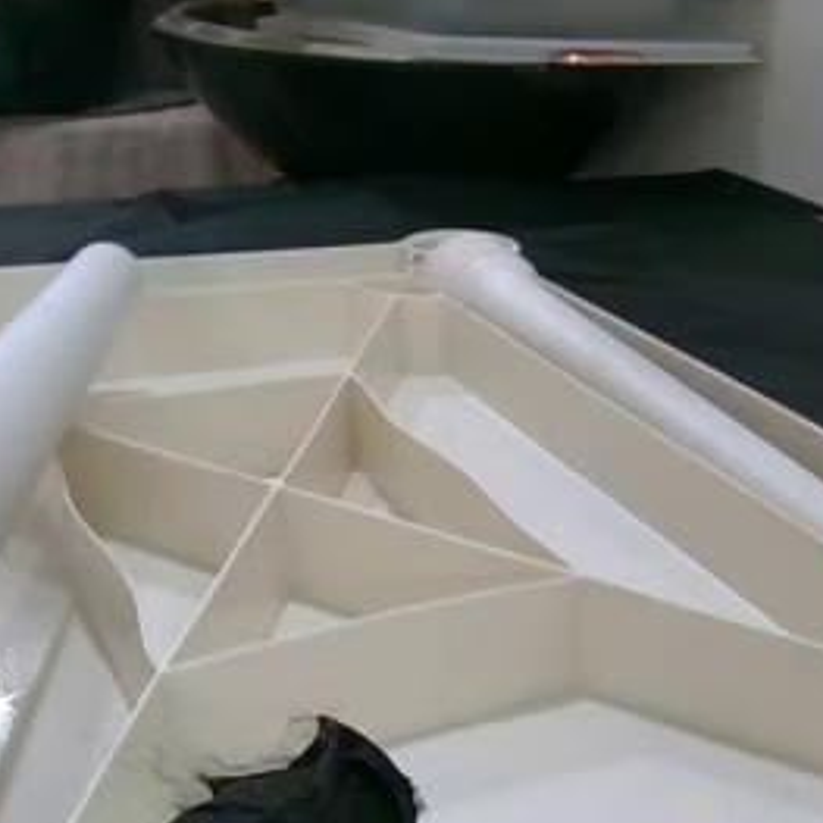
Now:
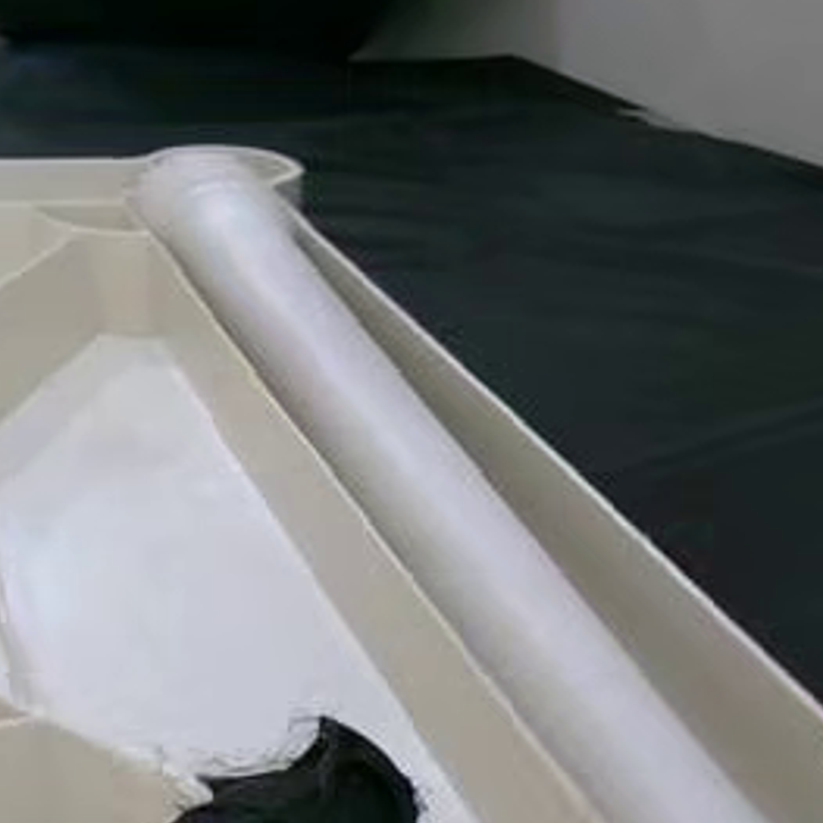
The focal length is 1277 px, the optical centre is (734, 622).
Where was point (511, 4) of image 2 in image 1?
[717, 125]
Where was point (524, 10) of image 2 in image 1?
[729, 130]
